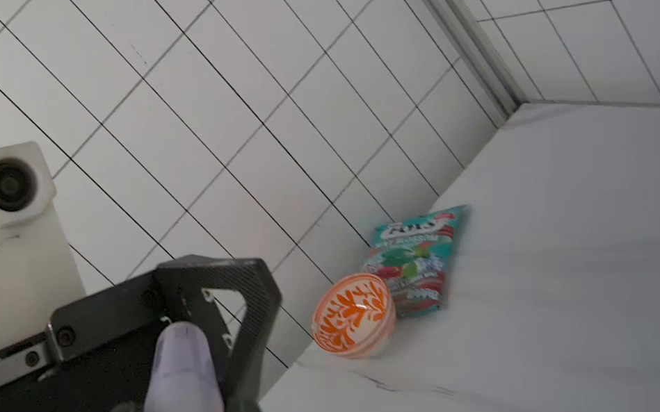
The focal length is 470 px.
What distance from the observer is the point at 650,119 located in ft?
2.208

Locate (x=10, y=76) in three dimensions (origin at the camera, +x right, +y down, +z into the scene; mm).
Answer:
(-403, -154, 502)

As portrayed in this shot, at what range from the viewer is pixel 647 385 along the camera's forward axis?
494mm

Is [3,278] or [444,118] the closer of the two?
[3,278]

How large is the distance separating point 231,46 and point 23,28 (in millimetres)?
283

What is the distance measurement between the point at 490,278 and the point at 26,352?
585 mm

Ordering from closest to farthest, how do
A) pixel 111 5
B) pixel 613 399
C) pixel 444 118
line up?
pixel 613 399
pixel 111 5
pixel 444 118

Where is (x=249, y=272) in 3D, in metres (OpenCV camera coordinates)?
(-0.030, 0.022, 0.169)

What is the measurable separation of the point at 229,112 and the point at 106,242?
0.249 m

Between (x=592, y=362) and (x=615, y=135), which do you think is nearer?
(x=592, y=362)

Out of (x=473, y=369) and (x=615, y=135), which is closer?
(x=473, y=369)

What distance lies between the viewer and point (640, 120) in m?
0.681

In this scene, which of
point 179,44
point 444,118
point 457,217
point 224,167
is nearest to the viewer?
point 179,44

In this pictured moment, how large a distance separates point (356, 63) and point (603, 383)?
1.495 feet

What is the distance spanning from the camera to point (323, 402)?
26.03 inches

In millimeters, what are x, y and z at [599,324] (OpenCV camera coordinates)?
(235, 99, 548)

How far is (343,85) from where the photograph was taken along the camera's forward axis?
2.439 ft

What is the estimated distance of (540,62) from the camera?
0.767 metres

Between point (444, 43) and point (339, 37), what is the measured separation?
0.596 ft

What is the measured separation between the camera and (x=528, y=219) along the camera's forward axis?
67.7cm

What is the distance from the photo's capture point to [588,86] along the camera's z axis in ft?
2.443

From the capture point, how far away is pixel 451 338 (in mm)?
622

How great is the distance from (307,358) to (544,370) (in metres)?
0.304
